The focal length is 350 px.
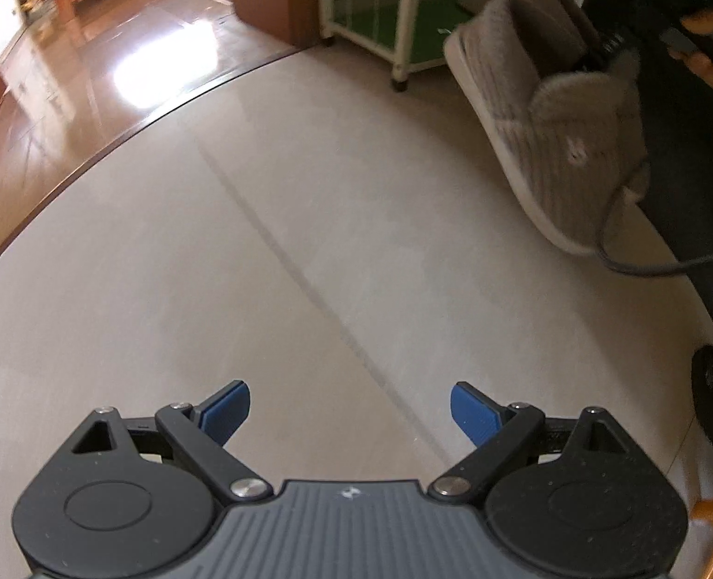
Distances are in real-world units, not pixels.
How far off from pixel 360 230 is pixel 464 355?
0.468 feet

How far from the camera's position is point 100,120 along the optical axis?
405mm

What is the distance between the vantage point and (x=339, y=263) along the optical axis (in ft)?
0.998

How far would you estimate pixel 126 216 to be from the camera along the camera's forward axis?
321 millimetres

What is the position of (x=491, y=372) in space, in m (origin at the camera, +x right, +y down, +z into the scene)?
(0.112, 0.067, 0.271)

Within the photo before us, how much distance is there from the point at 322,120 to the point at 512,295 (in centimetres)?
28.6

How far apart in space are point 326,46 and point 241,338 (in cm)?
47.8

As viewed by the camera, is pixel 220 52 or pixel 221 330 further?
pixel 220 52

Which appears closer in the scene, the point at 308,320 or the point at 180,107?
the point at 308,320

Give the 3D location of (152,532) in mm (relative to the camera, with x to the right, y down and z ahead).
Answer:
(-38, 44, 45)

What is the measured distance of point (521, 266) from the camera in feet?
1.023

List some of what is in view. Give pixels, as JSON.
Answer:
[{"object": "dark cable", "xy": [632, 266]}]

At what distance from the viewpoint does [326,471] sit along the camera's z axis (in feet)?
0.776

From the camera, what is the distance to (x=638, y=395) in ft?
0.859

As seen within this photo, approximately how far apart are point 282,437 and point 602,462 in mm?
227

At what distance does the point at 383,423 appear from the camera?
9.95 inches

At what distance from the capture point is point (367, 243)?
313 millimetres
